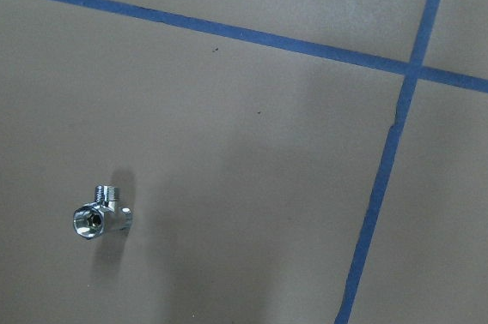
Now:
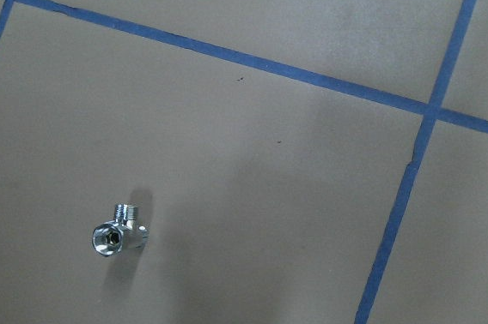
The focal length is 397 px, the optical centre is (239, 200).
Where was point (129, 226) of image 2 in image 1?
[111, 208]
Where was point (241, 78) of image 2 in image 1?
[216, 49]
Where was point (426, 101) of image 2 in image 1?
[407, 60]
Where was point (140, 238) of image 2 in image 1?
[124, 220]
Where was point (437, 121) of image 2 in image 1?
[419, 80]
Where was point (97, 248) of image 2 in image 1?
[78, 231]
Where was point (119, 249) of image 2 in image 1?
[101, 230]
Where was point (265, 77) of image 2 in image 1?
[240, 46]
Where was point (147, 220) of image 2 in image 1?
[130, 201]
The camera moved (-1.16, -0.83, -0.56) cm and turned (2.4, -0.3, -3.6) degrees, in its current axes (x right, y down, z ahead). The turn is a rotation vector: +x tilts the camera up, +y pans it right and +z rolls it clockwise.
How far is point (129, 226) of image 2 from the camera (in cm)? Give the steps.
Match in image 1: (111, 208)
Lens distortion: small
With the camera's turn undone = (111, 208) rotated by (-2.4, 0.3, 3.6) degrees = (112, 217)
Disparity in x = 112 − 129 = -17 px
Pixels from centre = 112 − 239 = -127 px
Depth = (focal length × move right − pixels from centre × move ahead) ÷ disparity = (397 × (-1.16) − (-127) × (-0.56)) ÷ (-17) = (-460.52 − 71.12) ÷ (-17) = -531.64 ÷ (-17) = 31.3 cm
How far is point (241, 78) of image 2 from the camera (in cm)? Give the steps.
Match in image 1: (216, 49)
Lens distortion: small
With the camera's turn undone = (216, 49) rotated by (-2.4, 0.3, 3.6) degrees = (227, 67)
Disparity in x = 227 − 241 = -14 px
Pixels from centre = 227 − 239 = -12 px
Depth = (focal length × move right − pixels from centre × move ahead) ÷ disparity = (397 × (-1.16) − (-12) × (-0.56)) ÷ (-14) = (-460.52 − 6.72) ÷ (-14) = -467.24 ÷ (-14) = 33.4 cm
